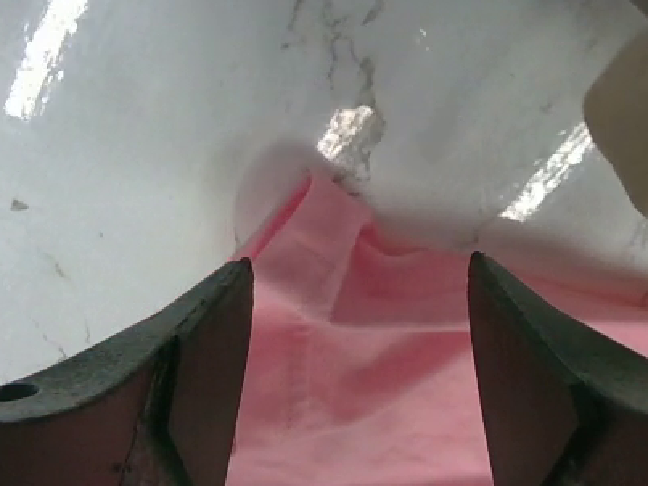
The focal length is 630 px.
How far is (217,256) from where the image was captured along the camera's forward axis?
0.593 ft

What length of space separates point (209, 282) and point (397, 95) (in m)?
0.064

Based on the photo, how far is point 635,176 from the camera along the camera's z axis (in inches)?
4.58

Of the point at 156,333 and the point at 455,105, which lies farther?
the point at 455,105

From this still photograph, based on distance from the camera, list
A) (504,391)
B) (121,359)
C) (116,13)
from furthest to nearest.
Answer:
(116,13) → (504,391) → (121,359)

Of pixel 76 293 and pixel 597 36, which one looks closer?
pixel 597 36

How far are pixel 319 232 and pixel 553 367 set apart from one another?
0.280 ft

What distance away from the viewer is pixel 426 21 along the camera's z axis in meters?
0.142

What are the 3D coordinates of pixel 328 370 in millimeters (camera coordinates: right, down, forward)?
(2, 39, 195)

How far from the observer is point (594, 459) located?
0.070 metres

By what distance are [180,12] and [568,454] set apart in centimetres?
11.5

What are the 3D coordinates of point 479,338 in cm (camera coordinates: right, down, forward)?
(3.5, 2.1, 13.9)

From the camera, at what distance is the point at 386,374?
0.646 ft

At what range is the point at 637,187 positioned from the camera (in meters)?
0.117

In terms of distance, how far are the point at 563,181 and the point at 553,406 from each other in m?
0.104

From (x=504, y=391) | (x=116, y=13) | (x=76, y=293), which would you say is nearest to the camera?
(x=504, y=391)

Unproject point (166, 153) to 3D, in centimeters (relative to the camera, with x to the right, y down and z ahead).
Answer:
(-3.9, -2.2, 15.9)

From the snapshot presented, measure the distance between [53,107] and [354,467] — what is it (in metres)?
0.171

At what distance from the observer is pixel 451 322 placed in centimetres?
17.9

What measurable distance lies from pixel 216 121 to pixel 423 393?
0.409 ft

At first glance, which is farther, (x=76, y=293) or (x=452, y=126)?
(x=76, y=293)

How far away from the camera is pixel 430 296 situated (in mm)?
178

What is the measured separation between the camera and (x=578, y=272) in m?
0.196
